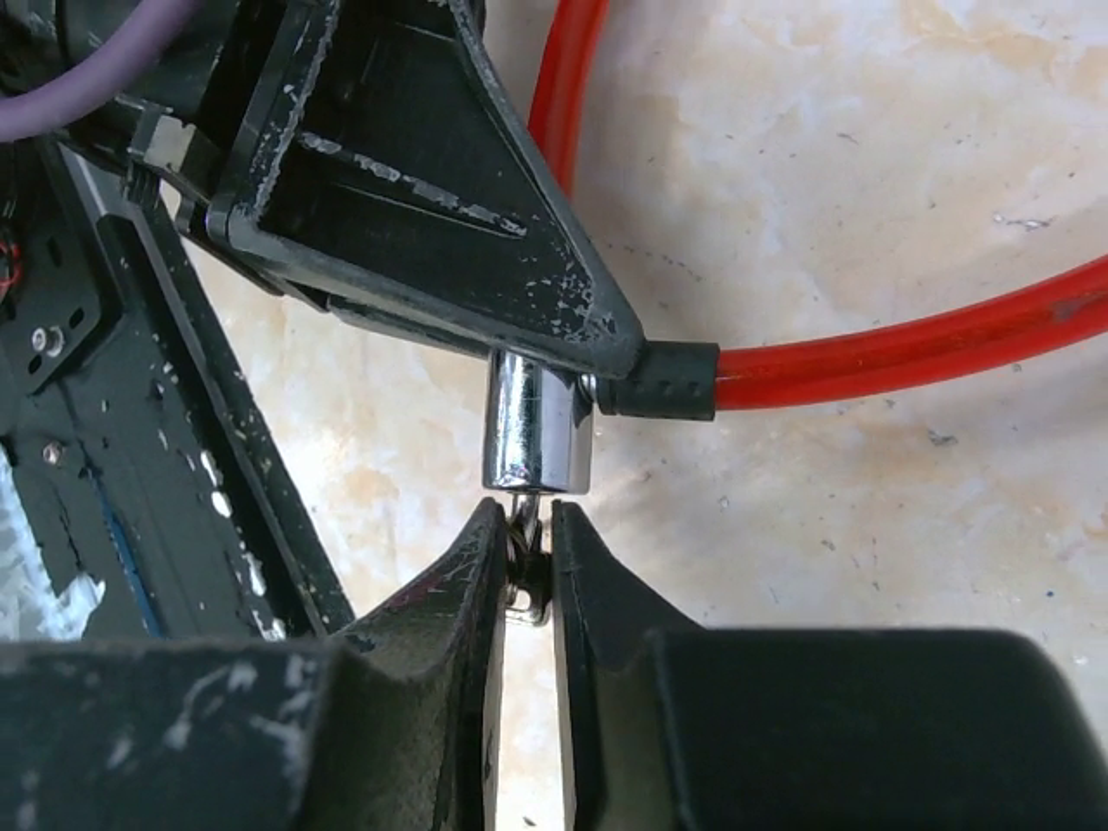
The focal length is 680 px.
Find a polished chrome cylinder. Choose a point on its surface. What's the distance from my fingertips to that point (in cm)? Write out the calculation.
Where the fingertips would meet: pixel (536, 513), depth ≈ 14.9 cm
Polished chrome cylinder: pixel (537, 407), depth ≈ 13.4 cm
Forward = object depth - fingertip depth = 13.4 - 14.9 = -1.5 cm
Right of the fingertips ≈ 0.1 cm
Down from the fingertips ≈ -2.3 cm
Distance = √(forward² + right² + down²) = √((-1.5)² + 0.1² + (-2.3)²) = 2.7 cm
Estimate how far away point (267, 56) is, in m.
0.134
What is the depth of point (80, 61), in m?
0.136
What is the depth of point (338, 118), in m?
0.134
